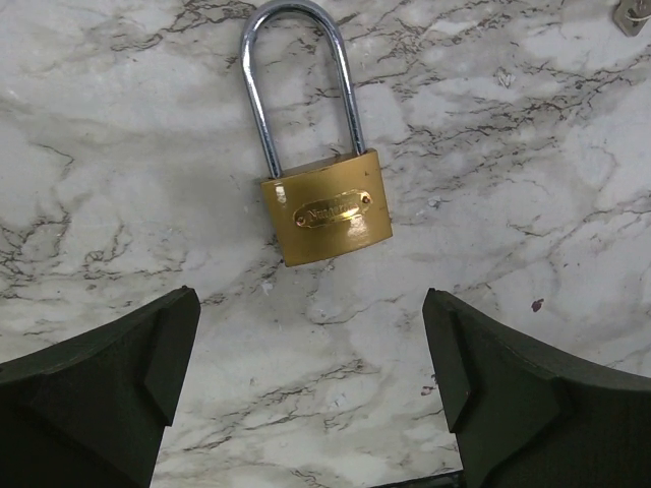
farther from camera (the spot at pixel (417, 196) vs the spot at pixel (122, 114)): the spot at pixel (417, 196)
farther from camera (the spot at pixel (32, 105) vs the spot at pixel (360, 272)): the spot at pixel (360, 272)
line length the spot at pixel (32, 105) to the spot at pixel (360, 272): 17.1 cm
distance camera to the spot at pixel (244, 204): 19.8 cm
the spot at pixel (223, 280) range from camera: 21.1 cm
the spot at pixel (307, 115) distance from viewpoint: 18.7 cm
